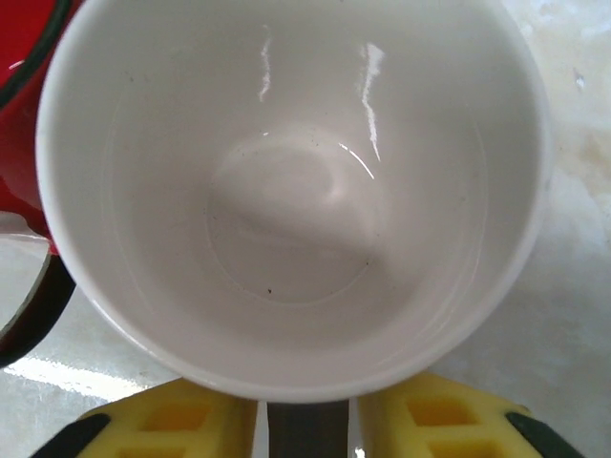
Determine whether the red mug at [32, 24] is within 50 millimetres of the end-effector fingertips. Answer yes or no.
no
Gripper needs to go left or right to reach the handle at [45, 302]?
left
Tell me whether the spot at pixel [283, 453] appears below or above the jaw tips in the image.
below
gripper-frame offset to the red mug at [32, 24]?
0.048 metres to the left, then 0.077 metres up, then 0.006 metres forward
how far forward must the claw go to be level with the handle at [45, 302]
0.012 metres
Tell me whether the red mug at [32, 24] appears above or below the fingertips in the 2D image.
above
